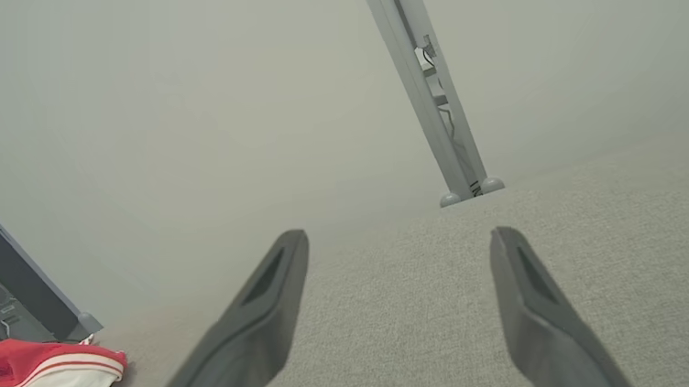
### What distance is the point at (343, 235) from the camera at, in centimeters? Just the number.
87.8

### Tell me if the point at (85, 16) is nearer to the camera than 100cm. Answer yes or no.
yes

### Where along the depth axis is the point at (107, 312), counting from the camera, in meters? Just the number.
1.157

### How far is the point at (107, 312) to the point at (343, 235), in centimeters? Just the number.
66.9

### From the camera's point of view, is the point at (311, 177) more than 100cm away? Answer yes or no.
no

